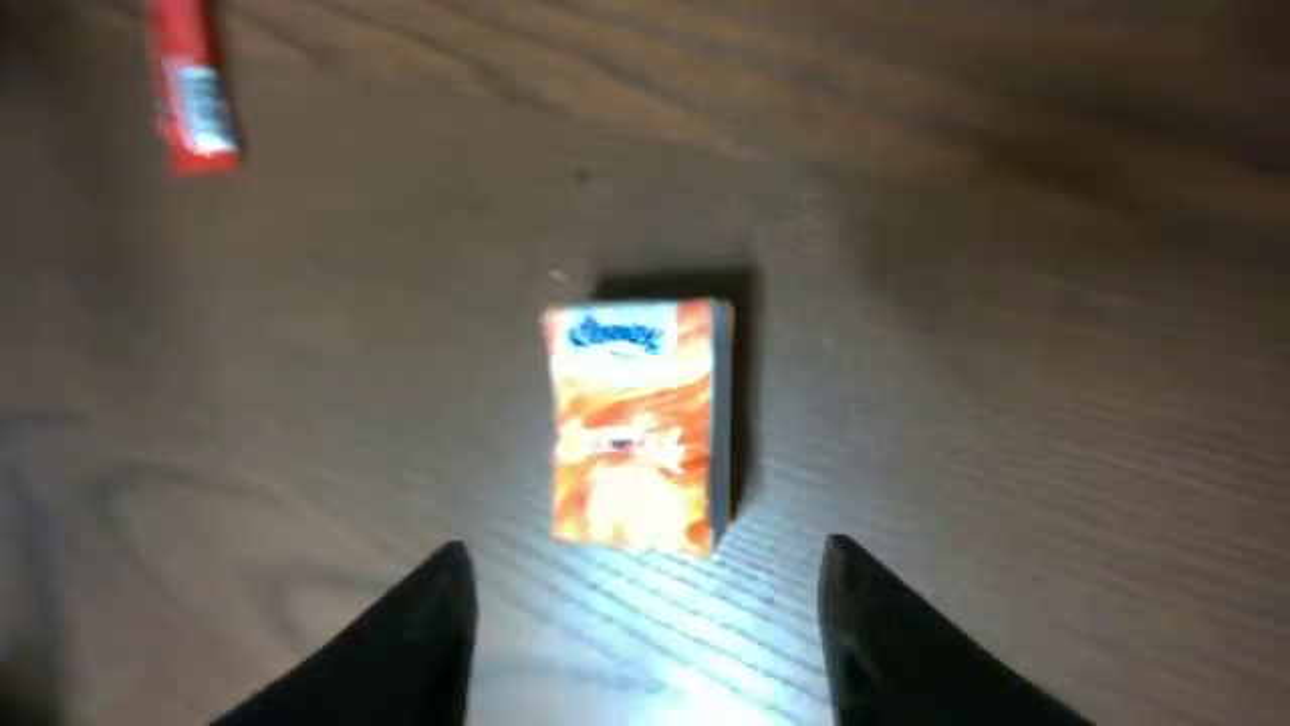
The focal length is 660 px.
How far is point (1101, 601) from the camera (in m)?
0.178
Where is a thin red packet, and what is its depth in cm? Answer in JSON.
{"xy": [194, 119], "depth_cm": 26.4}
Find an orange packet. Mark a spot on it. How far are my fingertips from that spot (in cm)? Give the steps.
Where the fingertips would meet: at (637, 600), depth ≈ 9.5 cm
Orange packet: at (637, 353), depth ≈ 18.9 cm
Ahead = object depth - fingertip depth = 18.9 - 9.5 = 9.4 cm
Right of the fingertips ≈ 0.0 cm
Down from the fingertips ≈ -3.7 cm
Total distance = sqrt(ahead^2 + right^2 + down^2) = sqrt(9.4^2 + 0.0^2 + (-3.7)^2) = 10.1 cm
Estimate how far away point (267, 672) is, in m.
0.289
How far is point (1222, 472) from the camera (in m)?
0.166
